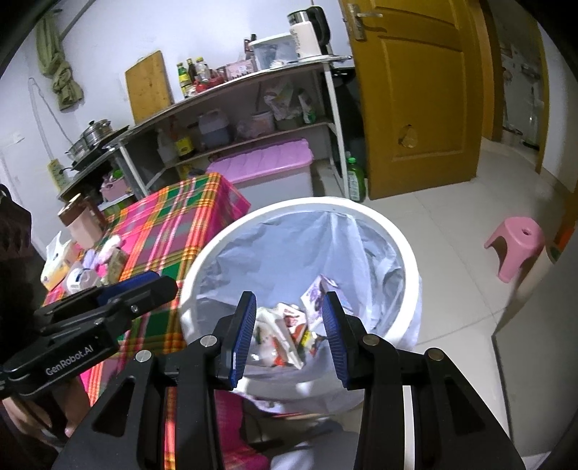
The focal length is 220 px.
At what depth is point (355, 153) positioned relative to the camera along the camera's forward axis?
3.474 ft

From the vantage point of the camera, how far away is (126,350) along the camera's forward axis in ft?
0.613

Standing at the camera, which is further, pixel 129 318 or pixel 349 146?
pixel 349 146

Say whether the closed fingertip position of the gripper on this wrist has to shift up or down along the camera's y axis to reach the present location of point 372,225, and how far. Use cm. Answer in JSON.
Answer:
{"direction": "up", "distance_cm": 5.7}

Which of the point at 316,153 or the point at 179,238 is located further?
the point at 316,153

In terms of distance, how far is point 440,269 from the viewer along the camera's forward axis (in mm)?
713

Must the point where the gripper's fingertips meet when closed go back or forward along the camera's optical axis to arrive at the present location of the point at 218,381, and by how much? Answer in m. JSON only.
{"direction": "back", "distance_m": 0.066}

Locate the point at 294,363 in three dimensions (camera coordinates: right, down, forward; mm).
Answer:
(9, 149, 247)

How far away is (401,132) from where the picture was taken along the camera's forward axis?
0.849m

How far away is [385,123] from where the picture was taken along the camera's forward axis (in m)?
0.823

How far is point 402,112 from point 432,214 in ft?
1.681

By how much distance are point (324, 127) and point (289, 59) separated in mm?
508

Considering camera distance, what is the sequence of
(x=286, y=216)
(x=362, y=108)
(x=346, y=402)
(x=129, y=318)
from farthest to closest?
(x=362, y=108)
(x=286, y=216)
(x=346, y=402)
(x=129, y=318)

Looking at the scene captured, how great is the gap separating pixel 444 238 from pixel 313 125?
33.39 inches

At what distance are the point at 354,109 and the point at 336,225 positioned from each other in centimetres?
100.6

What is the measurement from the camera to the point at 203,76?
0.859 m

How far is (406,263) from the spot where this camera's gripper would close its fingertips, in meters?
0.124

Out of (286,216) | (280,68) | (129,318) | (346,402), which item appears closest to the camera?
(129,318)

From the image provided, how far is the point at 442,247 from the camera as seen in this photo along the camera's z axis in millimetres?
785

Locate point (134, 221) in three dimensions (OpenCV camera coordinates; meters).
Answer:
(-0.354, -0.050, 0.427)

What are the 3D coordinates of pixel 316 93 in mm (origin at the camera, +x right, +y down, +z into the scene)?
(162, -839, 1033)

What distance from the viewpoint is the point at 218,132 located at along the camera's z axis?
1.074 meters

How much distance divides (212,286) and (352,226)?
190 mm

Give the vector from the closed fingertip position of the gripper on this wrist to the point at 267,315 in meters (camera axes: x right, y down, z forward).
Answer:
(-0.026, 0.052, 0.134)

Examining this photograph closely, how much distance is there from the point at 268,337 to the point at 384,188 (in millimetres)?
1025

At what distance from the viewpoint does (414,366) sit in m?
0.064

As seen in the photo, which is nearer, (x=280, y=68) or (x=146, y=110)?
(x=280, y=68)
